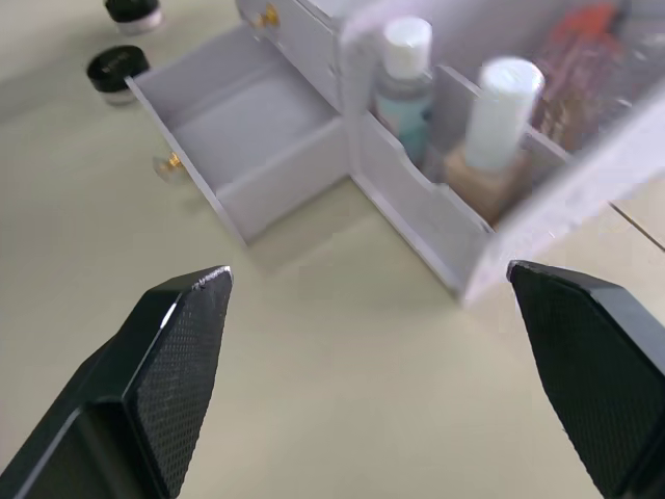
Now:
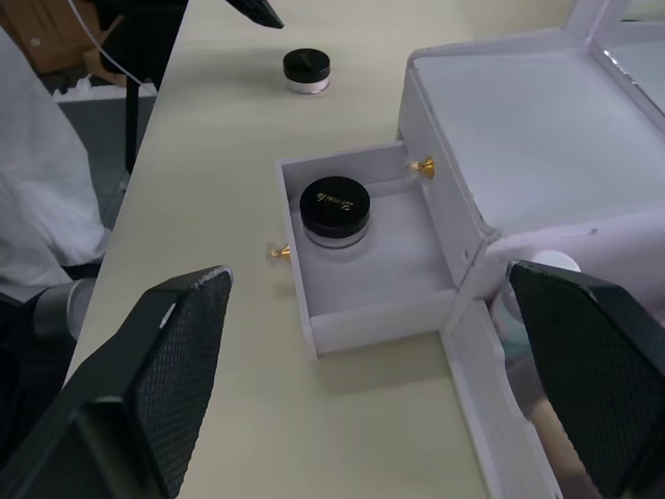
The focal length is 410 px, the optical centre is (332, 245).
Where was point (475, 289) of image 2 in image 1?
[356, 103]
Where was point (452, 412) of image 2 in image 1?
[389, 237]
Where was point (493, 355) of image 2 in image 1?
[393, 151]
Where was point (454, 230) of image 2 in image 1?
[315, 56]
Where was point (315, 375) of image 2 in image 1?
[251, 262]
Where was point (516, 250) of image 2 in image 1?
[370, 34]
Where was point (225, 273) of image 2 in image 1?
on the gripper
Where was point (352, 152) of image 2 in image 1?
[200, 45]
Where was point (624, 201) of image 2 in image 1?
out of view
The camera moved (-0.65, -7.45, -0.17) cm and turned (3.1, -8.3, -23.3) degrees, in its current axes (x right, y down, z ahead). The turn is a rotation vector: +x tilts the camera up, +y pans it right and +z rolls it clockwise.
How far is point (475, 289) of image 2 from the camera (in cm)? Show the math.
In image 1: (356, 103)
Lens distortion: small
Without the rotation = (356, 103) rotated by (-3.1, 8.3, 23.3) degrees = (465, 156)
Disparity in y = 156 − 289 = -133 px
Pixels from centre = 156 − 245 = -89 px
Depth = (focal length × move down − pixels from centre × move ahead) / disparity = (410 × (-7.45) − (-89) × (-0.17)) / (-133) = (-3054.5 − 15.13) / (-133) = -3069.63 / (-133) = 23.1 cm
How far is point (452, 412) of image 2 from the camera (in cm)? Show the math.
In image 1: (389, 237)
Lens distortion: small
Without the rotation = (389, 237) rotated by (-3.1, 8.3, 23.3) degrees = (444, 295)
Disparity in y = 295 − 412 = -117 px
Pixels from centre = 295 − 245 = 50 px
Depth = (focal length × move down − pixels from centre × move ahead) / disparity = (410 × (-7.45) − 50 × (-0.17)) / (-117) = (-3054.5 − (-8.5)) / (-117) = -3046 / (-117) = 26.0 cm
